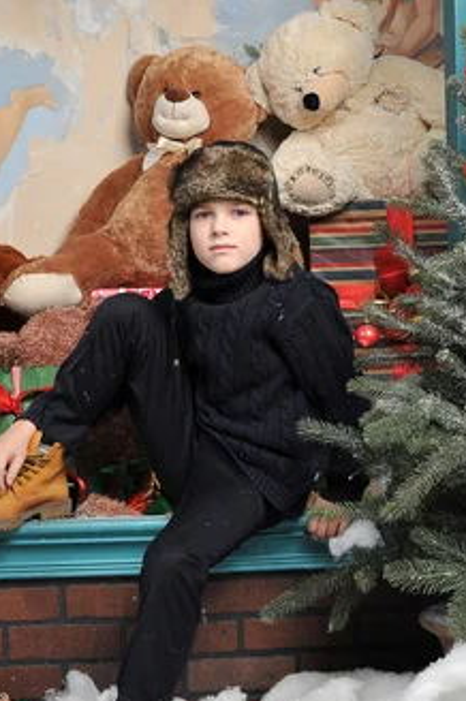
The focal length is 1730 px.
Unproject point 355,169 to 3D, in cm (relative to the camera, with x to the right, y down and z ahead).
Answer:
(43, -63, 602)

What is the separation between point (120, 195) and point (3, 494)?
2423 millimetres

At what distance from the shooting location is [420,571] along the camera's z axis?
12.1ft

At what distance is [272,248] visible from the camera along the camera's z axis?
418cm

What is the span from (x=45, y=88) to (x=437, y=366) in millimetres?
2896

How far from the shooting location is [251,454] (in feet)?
13.5

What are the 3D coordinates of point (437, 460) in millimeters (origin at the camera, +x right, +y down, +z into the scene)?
(430, 231, 3655)

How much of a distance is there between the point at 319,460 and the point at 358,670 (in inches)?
20.3

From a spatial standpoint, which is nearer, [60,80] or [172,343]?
[172,343]

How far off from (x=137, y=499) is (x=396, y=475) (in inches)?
34.9

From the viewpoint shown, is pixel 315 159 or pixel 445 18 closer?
pixel 445 18

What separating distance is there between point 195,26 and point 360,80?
0.70m

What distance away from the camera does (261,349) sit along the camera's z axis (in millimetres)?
4117

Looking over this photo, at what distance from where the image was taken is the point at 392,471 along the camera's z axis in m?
3.84

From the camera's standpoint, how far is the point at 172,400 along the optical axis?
13.7ft

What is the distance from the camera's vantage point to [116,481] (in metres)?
4.63

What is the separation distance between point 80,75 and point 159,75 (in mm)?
404

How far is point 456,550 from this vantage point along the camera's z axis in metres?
3.74

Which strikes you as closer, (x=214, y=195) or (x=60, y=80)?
(x=214, y=195)

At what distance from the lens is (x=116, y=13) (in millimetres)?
6452

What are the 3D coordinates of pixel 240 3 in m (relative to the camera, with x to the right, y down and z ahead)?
(0.03, -1.30, 6.45)
